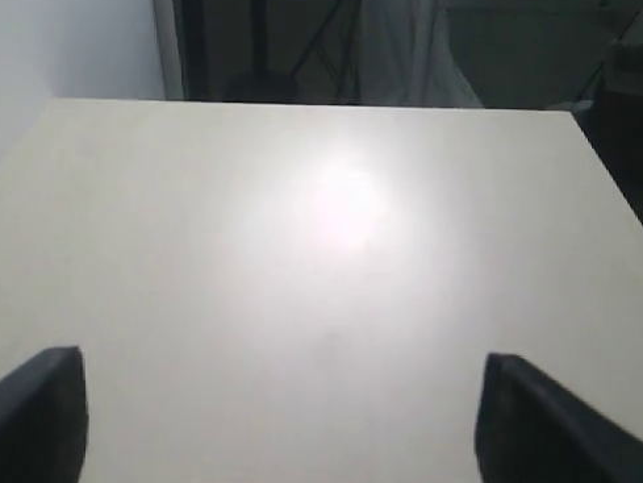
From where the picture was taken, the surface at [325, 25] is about 263.3 centimeters away.
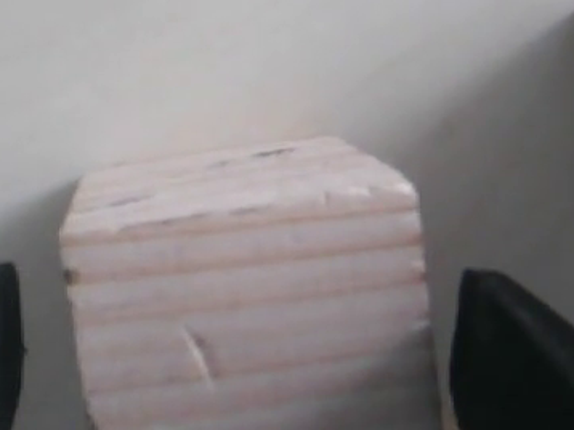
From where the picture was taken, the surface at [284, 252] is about 11.1 centimeters away.
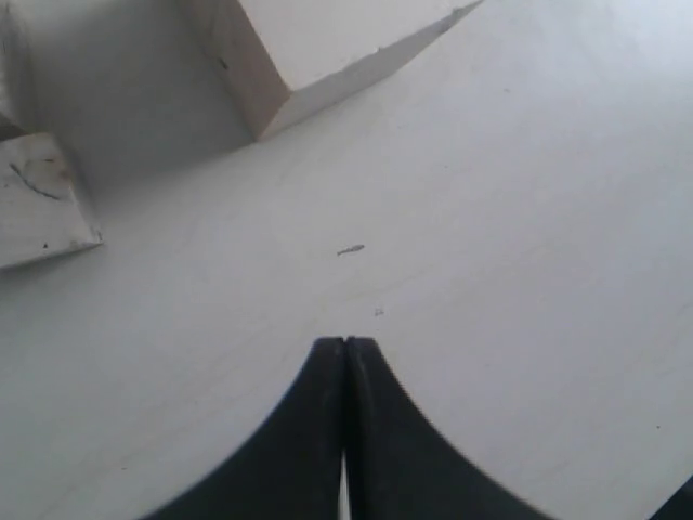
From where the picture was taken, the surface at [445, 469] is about 7.0 centimeters away.
